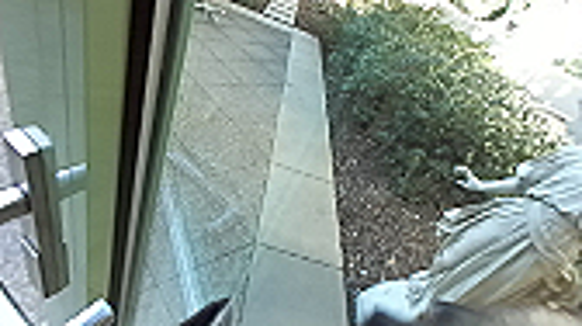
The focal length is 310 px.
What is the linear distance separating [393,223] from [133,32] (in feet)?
5.649

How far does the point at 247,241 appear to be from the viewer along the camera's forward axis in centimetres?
136.2

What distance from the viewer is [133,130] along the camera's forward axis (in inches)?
12.20

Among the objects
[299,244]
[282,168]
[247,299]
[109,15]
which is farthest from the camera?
[282,168]

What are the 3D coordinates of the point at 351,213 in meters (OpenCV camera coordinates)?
(0.341, 0.274, 1.718)

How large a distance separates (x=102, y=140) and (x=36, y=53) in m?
0.089

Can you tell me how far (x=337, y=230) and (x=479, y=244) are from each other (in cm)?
74.6

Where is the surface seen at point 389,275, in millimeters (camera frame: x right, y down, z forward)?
(486, 545, 1515)

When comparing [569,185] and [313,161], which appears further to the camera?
[313,161]

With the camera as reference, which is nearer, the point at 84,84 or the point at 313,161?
the point at 84,84

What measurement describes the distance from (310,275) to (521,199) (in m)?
0.820

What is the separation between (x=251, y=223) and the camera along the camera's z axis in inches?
56.22

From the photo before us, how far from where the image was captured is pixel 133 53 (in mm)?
264

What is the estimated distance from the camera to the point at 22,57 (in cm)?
28.0

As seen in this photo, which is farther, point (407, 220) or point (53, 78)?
point (407, 220)

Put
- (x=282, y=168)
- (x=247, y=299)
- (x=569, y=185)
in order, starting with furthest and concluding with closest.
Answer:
(x=282, y=168)
(x=247, y=299)
(x=569, y=185)

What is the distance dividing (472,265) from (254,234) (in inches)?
33.11

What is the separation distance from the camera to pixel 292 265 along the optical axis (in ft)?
4.423

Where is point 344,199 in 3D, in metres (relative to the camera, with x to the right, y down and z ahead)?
(0.314, 0.205, 1.782)

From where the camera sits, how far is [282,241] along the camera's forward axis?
142.2 cm

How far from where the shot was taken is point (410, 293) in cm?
115.3

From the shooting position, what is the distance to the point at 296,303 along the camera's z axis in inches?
48.21

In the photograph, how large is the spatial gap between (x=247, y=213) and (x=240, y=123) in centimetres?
68.0
